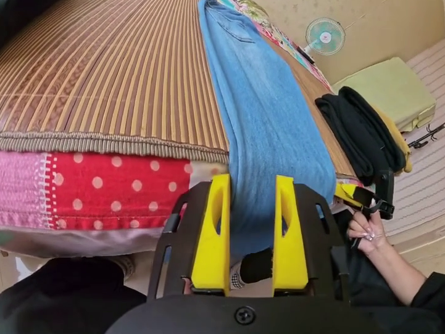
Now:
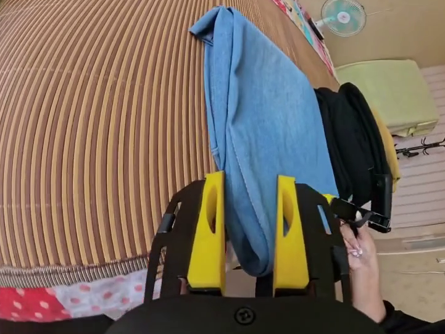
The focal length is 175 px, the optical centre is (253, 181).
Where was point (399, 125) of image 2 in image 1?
[402, 120]
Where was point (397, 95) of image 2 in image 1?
[392, 94]
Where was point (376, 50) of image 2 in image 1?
[362, 59]
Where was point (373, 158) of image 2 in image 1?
[382, 139]
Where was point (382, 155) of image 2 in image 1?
[389, 135]
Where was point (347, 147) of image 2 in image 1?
[358, 135]
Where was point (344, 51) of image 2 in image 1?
[334, 68]
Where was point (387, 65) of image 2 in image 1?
[376, 69]
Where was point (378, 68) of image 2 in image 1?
[368, 75]
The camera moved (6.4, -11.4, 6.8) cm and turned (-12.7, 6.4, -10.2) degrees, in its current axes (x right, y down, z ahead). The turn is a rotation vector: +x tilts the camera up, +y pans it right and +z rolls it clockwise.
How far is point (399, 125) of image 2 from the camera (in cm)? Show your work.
In image 1: (402, 120)
Lens distortion: too large to triangulate
Depth by eye ≈ 149.1 cm
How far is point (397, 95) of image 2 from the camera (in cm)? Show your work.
In image 1: (392, 94)
Lens distortion: too large to triangulate
Depth by eye ≈ 143.7 cm
